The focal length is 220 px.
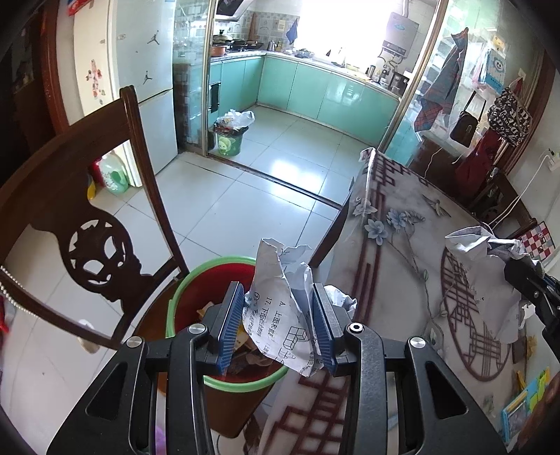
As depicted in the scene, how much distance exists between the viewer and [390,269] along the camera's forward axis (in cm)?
35.6

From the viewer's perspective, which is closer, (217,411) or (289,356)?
(289,356)

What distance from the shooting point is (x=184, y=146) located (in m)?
1.630

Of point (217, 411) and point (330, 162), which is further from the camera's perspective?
point (330, 162)

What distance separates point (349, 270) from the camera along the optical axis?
1.125ft

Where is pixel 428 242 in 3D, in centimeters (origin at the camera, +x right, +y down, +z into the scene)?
(36.9, 2.9, 42.6)

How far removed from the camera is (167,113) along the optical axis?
3.955 ft

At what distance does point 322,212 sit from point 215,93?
142.6 centimetres

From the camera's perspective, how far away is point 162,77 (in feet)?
3.177

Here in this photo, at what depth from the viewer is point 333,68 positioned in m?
1.893

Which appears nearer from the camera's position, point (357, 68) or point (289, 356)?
point (289, 356)

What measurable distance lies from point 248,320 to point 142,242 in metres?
1.247

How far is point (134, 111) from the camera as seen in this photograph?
0.898ft

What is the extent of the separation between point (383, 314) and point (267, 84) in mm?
2762

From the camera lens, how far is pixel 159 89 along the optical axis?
1012 mm

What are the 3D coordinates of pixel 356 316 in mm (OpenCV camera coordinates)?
(122, 131, 292)

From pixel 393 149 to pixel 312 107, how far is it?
162.1 centimetres
